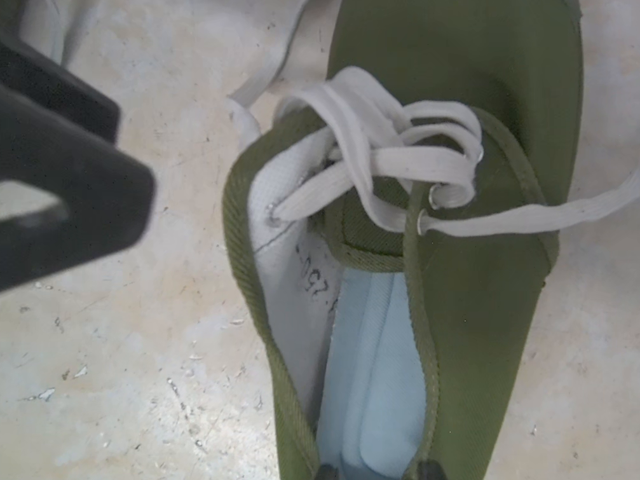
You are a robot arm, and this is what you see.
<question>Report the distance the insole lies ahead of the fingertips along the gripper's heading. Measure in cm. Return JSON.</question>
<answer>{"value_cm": 5}</answer>
